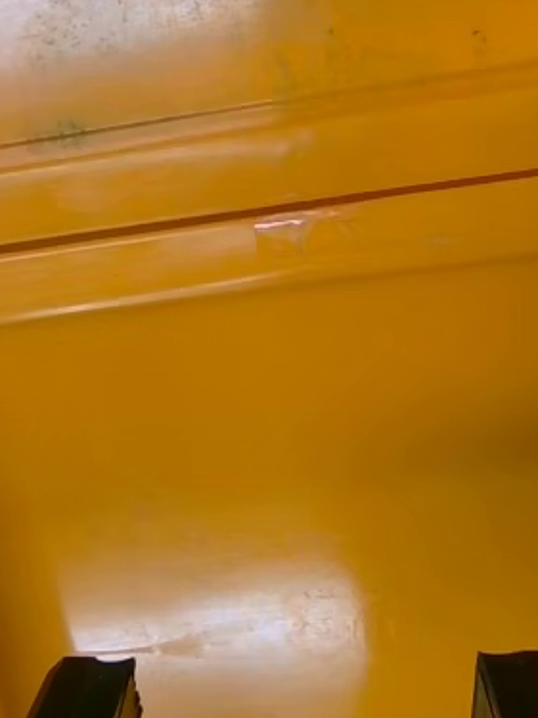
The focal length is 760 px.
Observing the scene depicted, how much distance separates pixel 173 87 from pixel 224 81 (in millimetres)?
14

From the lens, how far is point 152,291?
15.8cm

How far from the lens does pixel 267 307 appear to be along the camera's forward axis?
0.725ft

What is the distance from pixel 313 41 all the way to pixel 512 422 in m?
0.124

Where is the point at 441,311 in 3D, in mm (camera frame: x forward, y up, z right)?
(215, 14, 50)

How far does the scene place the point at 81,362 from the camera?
0.769 ft

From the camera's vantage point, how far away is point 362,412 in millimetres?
229

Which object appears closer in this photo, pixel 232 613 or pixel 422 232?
pixel 422 232

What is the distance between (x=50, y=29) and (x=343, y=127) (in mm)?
106

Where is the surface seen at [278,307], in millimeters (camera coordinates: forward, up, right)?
(220, 15, 3)

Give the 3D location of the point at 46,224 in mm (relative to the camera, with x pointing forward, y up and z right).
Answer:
(155, 27, -45)

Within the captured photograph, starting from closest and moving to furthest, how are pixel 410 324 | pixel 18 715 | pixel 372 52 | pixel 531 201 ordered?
pixel 531 201 < pixel 372 52 < pixel 410 324 < pixel 18 715

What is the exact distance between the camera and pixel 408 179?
0.468 feet

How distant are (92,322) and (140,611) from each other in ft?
0.340

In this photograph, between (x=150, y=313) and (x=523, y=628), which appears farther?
(x=523, y=628)

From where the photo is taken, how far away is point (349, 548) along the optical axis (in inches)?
9.66

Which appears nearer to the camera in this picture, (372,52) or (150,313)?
(372,52)

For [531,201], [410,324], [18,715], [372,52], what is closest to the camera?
[531,201]

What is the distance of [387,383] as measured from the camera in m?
0.225

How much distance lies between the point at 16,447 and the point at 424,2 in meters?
0.181

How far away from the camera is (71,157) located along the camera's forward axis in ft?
0.500

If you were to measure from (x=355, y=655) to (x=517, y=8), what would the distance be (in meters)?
0.208

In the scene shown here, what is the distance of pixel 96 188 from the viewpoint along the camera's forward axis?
151mm
